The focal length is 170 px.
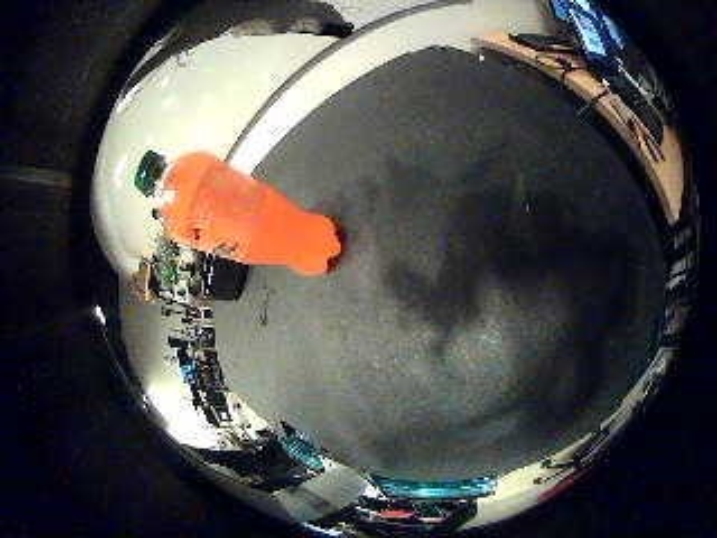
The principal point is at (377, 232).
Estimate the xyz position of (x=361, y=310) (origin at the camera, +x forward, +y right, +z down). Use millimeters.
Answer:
(161, -28, 89)

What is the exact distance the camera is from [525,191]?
13.2 centimetres

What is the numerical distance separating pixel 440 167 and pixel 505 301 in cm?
15.0

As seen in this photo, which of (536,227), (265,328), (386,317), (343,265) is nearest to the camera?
(536,227)

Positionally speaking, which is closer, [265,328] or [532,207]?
[532,207]

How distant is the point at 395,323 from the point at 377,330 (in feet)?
0.07

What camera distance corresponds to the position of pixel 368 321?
0.503 feet

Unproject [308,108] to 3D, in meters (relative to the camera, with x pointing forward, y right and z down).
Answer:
(0.537, -0.313, -0.437)

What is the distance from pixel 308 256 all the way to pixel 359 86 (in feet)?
1.72

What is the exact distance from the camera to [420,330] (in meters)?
0.13

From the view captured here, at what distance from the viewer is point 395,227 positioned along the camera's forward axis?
0.594 ft

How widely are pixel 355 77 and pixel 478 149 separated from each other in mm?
571

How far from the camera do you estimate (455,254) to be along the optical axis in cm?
14.3

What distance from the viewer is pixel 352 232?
0.673 ft

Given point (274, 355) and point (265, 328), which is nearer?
point (274, 355)

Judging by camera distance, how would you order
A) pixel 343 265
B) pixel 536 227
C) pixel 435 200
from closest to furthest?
pixel 536 227, pixel 435 200, pixel 343 265

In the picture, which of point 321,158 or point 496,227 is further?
point 321,158

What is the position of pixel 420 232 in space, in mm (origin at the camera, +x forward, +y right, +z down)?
(167, 30, 9)

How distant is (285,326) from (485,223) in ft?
0.95

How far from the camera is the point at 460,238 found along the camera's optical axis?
0.15 meters

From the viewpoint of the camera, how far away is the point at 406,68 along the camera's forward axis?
35.7 centimetres

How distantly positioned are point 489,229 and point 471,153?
0.09m

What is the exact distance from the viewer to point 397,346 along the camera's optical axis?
0.13 metres
